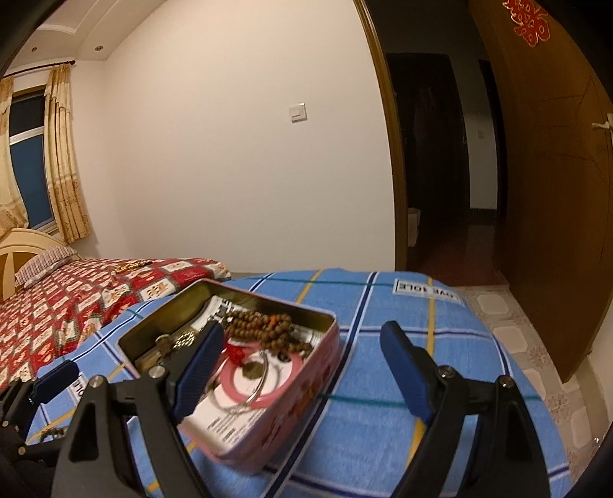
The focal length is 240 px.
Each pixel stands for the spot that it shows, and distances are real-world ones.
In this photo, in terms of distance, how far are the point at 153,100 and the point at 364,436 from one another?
6.762 feet

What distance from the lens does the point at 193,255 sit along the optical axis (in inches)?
66.48

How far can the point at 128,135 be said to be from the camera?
1.383 meters

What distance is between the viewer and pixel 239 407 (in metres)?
0.166

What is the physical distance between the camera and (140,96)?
1200 mm

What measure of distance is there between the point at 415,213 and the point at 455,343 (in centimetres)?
178.7

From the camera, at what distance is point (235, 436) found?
0.139m

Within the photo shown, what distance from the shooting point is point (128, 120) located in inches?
52.04

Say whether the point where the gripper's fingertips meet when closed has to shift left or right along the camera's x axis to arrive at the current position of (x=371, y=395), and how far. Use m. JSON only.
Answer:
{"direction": "right", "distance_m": 0.055}

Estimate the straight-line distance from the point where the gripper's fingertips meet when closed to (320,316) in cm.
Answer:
7.9

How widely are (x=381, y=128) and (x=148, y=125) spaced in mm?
1648

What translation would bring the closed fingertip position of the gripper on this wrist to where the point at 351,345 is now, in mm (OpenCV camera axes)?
(49, 43, 81)

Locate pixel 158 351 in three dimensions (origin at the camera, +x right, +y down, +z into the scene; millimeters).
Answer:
(-169, 108, 230)

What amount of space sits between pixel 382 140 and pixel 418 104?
167.3 centimetres

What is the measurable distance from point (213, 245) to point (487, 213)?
297.8 cm

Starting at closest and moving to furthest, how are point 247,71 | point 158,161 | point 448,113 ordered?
1. point 247,71
2. point 158,161
3. point 448,113

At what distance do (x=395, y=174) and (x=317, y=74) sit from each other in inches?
25.71

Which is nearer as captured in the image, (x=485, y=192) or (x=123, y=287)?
(x=123, y=287)

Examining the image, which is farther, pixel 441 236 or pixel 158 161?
pixel 441 236

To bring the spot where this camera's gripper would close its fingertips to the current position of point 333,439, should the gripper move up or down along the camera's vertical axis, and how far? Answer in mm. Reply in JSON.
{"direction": "down", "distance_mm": 88}

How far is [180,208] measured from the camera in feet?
5.025

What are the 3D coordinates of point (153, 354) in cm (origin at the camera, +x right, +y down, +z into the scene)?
(-17.5, 11.0, 22.5)

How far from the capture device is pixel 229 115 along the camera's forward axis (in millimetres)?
1131

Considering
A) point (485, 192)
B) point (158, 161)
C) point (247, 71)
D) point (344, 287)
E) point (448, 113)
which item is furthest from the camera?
point (485, 192)

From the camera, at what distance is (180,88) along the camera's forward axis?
111.0 centimetres

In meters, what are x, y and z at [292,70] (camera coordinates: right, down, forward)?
(-0.035, -0.996, 0.920)

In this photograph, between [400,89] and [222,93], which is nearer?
[222,93]
